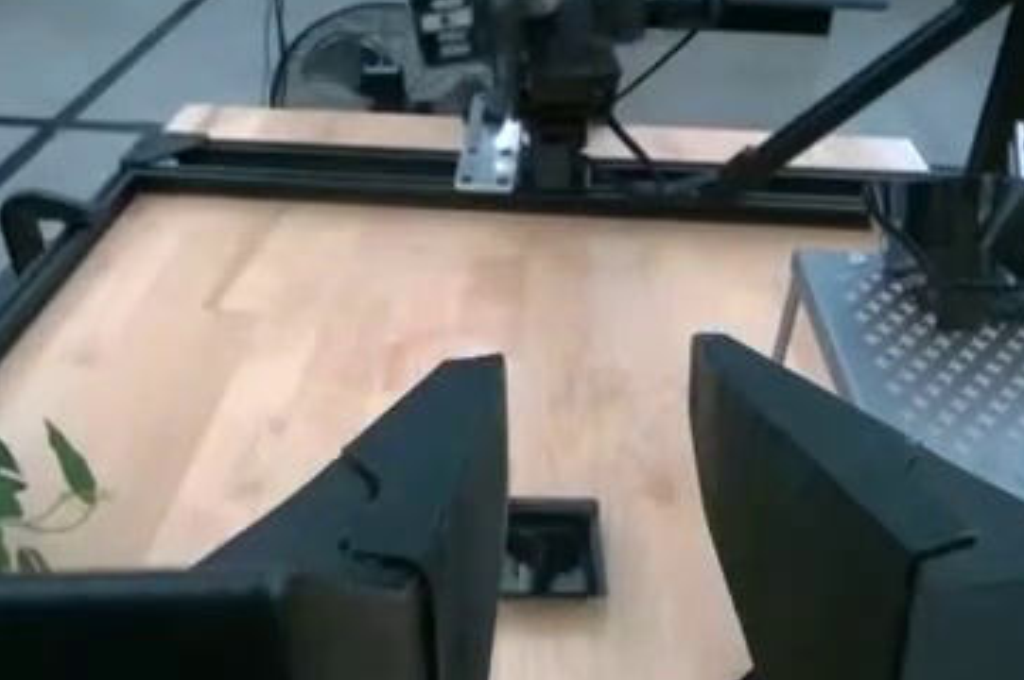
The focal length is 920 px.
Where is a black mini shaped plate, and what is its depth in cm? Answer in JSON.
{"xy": [548, 551], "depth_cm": 48.6}
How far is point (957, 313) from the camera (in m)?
0.407
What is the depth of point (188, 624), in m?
0.036
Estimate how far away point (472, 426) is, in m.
0.080
